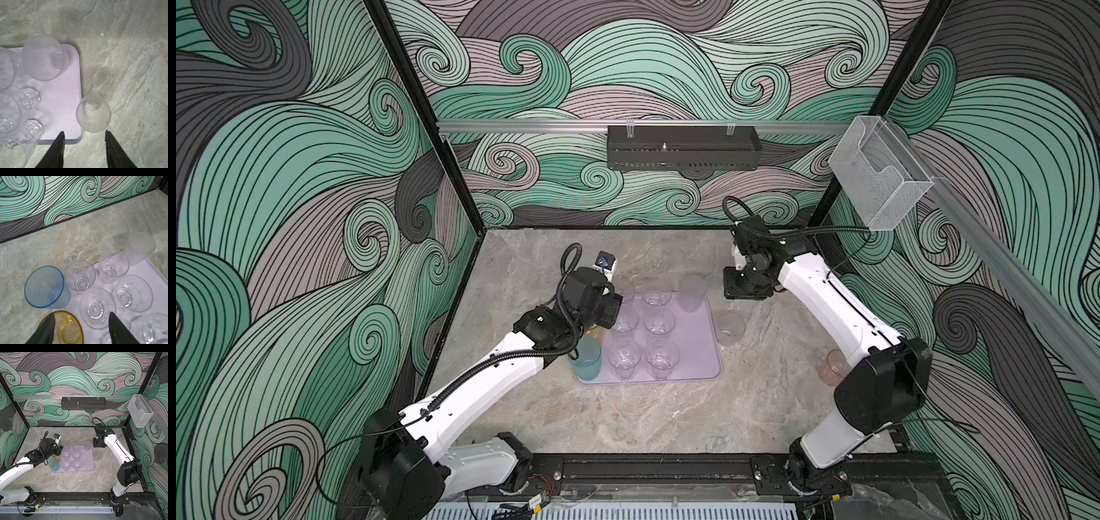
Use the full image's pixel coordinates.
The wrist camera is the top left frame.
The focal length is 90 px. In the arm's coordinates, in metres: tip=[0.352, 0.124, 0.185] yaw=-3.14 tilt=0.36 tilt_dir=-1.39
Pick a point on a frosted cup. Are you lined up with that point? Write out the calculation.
Frosted cup: at (42, 58)
Spot straight below the gripper: (87, 93)
Error right in the image ≈ -0.077 m
Error up in the image ≈ 0.081 m
Image right, in the arm's axes = (cos(yaw), sin(yaw)) = (cos(-3.14), sin(-3.14)) = (-1.000, -0.002)
Image up, in the arm's axes = (-sin(yaw), cos(yaw)) = (0.002, -1.000)
Move = error right · image right + error up · image up = -0.077 · (-1.000, -0.002) + 0.081 · (0.002, -1.000) = (0.077, -0.081) m
Goal = tip + move = (0.352, 0.124) + (0.077, -0.081) = (0.429, 0.043) m
Distance to move = √(0.077² + (-0.081)²) = 0.112 m
Lined up (within 0.02 m)? 0.112 ≥ 0.02, so no
